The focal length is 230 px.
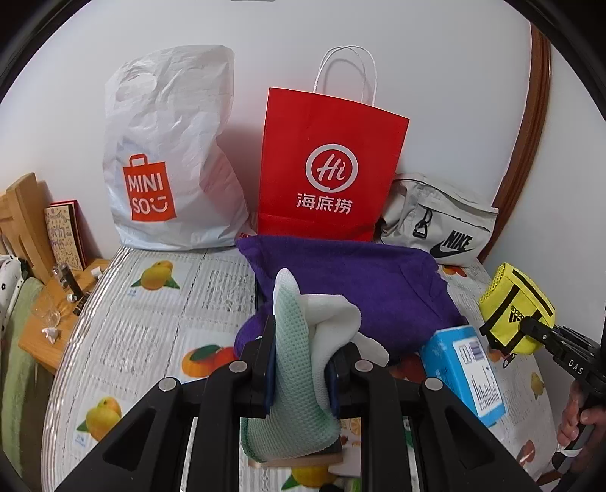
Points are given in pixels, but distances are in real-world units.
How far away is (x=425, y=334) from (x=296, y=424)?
0.28 m

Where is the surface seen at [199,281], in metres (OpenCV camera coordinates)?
(-0.154, 0.028, 0.335)

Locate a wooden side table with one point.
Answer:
(36,339)

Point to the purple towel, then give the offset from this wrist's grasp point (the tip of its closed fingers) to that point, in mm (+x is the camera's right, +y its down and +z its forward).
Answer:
(360, 288), offset (102, 7, 247)

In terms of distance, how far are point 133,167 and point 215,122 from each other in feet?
0.43

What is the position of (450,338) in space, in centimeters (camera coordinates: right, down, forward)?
(20.4, 10.1, 25.3)

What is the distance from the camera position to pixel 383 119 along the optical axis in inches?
11.75

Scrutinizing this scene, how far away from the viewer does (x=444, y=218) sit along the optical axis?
1.349 feet

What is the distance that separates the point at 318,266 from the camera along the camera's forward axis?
399mm

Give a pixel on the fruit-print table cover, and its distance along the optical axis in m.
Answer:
(152, 326), 0.261 m

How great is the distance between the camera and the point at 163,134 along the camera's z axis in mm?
222

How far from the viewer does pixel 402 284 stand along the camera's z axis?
40.6 cm

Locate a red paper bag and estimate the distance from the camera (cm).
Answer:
(330, 167), 35.0 cm

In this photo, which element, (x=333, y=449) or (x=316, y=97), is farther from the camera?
(x=316, y=97)

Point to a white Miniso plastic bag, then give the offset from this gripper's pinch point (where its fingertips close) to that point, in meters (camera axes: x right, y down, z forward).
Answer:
[167,159], offset (-0.167, -0.166, 0.110)

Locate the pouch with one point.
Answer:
[515, 303]

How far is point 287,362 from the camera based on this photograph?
0.09m

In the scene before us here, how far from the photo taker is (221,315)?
0.978ft

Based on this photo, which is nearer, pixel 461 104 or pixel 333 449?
pixel 333 449

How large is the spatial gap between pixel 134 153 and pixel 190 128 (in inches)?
3.42

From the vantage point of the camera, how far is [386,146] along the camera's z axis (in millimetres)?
328

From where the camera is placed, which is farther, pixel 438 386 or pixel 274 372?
pixel 274 372
